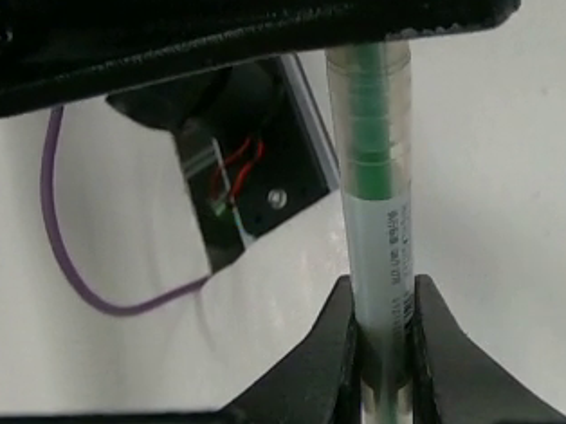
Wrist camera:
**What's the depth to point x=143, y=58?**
approximately 94 millimeters

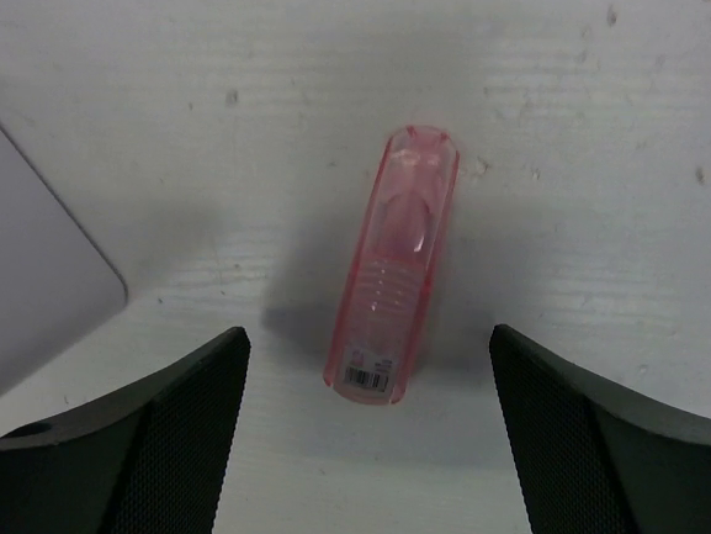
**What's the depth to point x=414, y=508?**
approximately 175 millimeters

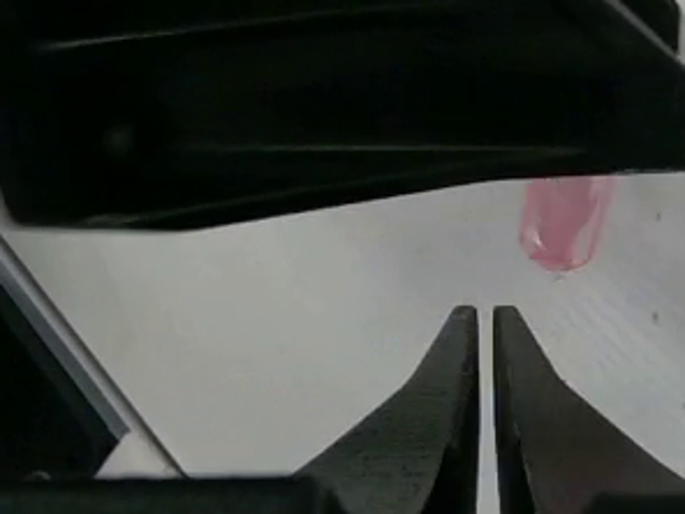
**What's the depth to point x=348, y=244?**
approximately 355 millimeters

